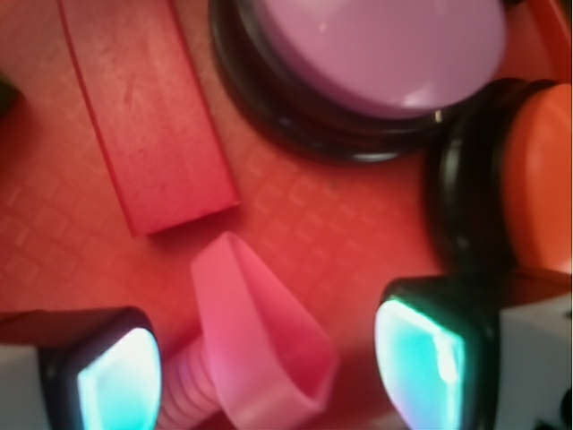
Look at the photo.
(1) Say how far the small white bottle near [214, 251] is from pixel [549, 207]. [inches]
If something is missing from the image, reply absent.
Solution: absent
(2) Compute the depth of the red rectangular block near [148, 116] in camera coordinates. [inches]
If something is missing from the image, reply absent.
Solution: 2.9
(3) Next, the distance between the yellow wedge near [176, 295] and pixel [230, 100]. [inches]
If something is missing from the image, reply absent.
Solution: absent
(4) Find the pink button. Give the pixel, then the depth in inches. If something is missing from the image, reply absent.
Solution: [385, 49], 2.6 inches
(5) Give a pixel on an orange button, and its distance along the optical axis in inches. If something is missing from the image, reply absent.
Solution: [538, 187], 2.8 inches
